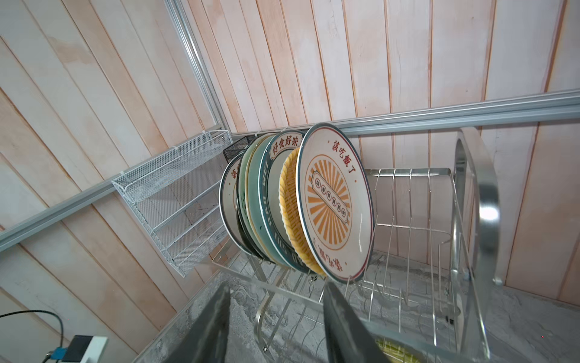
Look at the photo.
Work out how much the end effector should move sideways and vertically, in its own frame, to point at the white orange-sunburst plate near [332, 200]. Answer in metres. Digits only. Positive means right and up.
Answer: (0.083, -0.068)
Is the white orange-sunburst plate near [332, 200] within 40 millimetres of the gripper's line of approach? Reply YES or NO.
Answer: NO
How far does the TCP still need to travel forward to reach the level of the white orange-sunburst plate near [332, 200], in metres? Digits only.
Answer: 0.179
